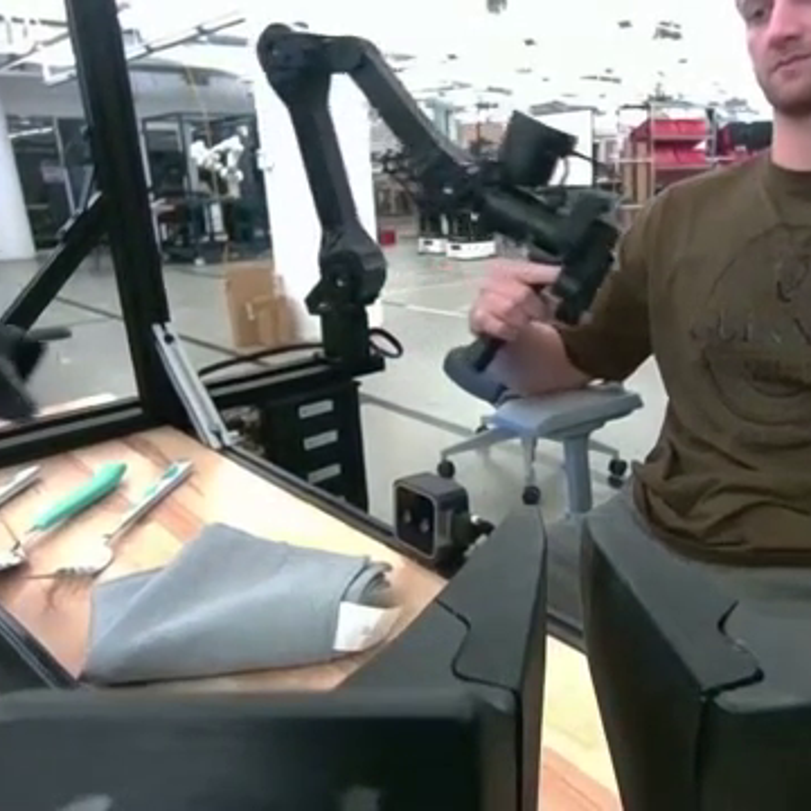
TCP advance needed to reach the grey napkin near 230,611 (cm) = 24.7
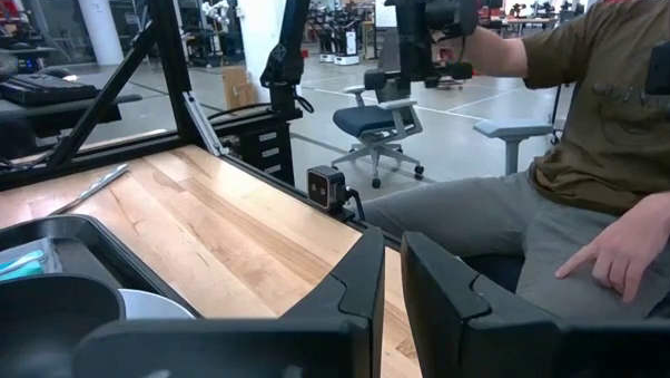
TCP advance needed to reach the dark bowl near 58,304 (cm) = 9.6
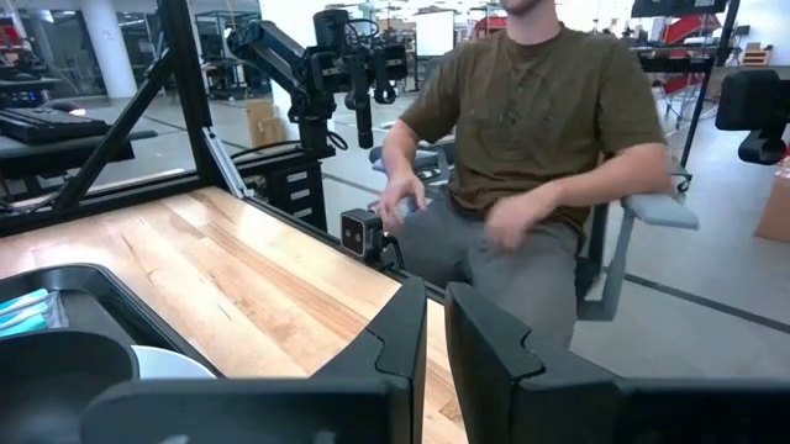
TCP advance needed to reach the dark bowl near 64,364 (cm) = 9.7
